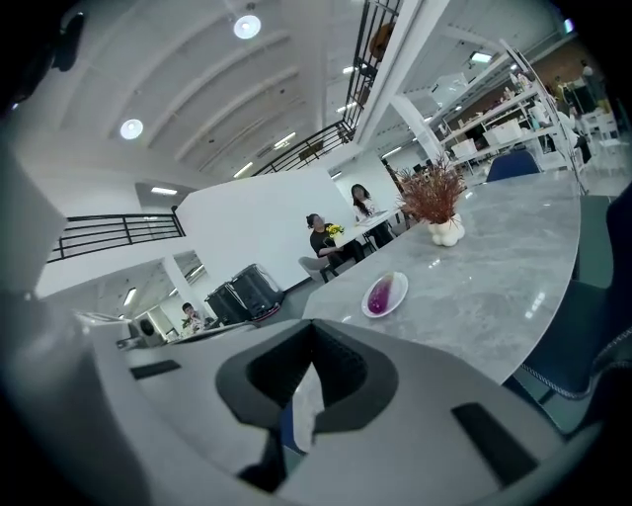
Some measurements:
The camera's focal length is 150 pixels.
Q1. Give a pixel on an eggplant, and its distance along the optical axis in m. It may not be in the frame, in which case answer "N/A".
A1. (380, 294), 0.3 metres

